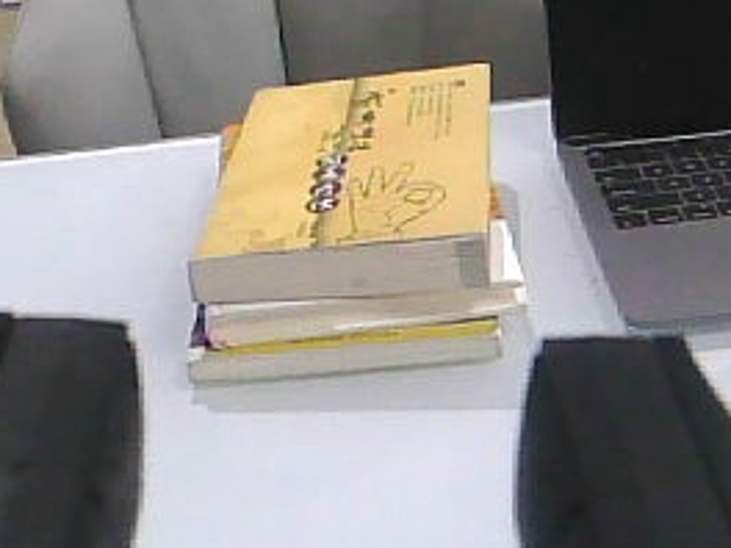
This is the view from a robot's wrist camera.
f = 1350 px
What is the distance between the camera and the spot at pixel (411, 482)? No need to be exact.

60 cm

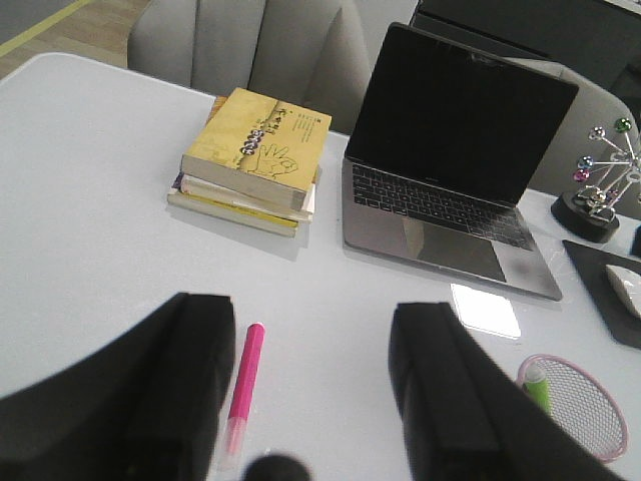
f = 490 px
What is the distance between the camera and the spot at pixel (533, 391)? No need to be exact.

37 cm

